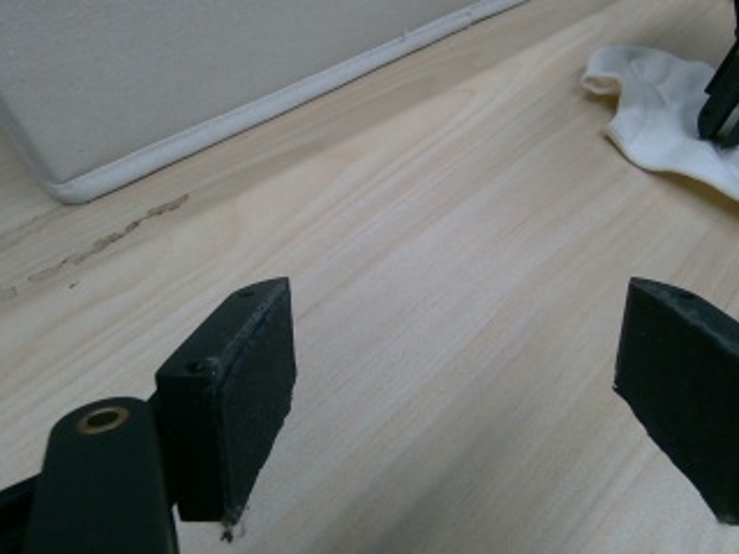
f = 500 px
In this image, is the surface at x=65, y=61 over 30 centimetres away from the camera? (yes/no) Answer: no
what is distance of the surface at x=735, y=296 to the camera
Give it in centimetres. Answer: It's about 18.2 centimetres away.
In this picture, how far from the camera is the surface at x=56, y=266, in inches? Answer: Around 7.4 inches.
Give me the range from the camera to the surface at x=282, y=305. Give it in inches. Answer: Its depth is about 3.7 inches.
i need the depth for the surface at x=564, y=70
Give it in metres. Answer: Close to 0.271 metres.
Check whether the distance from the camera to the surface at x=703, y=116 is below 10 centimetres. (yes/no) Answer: no
